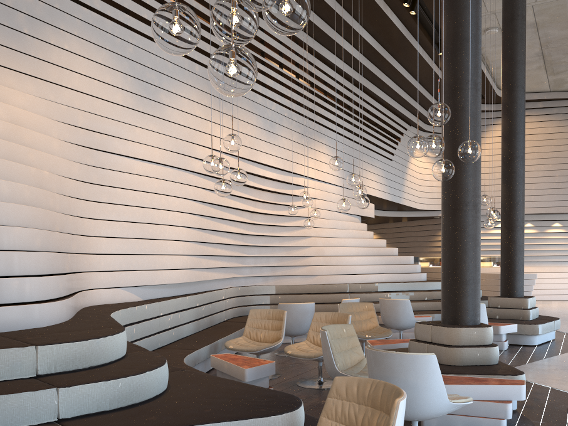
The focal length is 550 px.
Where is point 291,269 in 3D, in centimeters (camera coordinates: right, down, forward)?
(15, 105, 1025)

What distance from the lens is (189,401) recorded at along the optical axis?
305 centimetres

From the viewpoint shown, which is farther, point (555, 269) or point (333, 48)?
point (555, 269)

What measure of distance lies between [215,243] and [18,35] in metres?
4.14

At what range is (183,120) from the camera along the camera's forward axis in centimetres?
717

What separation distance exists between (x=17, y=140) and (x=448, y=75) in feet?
13.1

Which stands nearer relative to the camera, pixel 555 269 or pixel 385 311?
pixel 385 311

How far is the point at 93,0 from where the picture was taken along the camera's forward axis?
602 cm

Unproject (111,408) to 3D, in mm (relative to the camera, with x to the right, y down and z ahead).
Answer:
(-921, 1037, 2850)

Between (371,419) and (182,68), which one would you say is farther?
(182,68)

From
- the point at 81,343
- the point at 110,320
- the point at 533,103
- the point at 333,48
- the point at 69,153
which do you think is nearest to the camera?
the point at 81,343

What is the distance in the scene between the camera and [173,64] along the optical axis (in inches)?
279

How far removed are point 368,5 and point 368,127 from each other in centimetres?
362

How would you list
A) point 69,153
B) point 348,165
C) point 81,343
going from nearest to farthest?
point 81,343 < point 69,153 < point 348,165

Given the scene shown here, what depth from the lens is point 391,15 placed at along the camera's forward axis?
10.7 metres

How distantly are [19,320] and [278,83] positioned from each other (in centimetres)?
686

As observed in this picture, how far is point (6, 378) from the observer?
2.83 m

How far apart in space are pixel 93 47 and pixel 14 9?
87 cm

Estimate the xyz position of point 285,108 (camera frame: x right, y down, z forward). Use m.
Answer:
(0.03, -1.72, 9.58)

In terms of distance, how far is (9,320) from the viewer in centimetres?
354

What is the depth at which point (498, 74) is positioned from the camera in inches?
584

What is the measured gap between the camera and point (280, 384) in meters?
5.90

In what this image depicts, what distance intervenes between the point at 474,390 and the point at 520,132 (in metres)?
6.32
